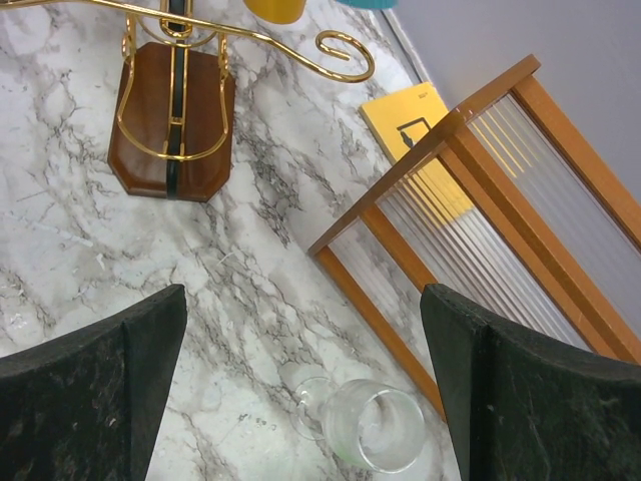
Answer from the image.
Roughly how much farther back than the spot at (18, 417) is the spot at (570, 276)? No need to be exact. 17 centimetres
Which lies at the greater depth: the spot at (63, 301) or the spot at (451, 209)? The spot at (451, 209)
What's the camera depth reading for the spot at (257, 245)? No need to be exact. 49 centimetres
Camera distance of the spot at (222, 433)? No need to be exact. 41 centimetres
How far from the camera would you say the spot at (5, 139) is? No need to be exact. 43 centimetres
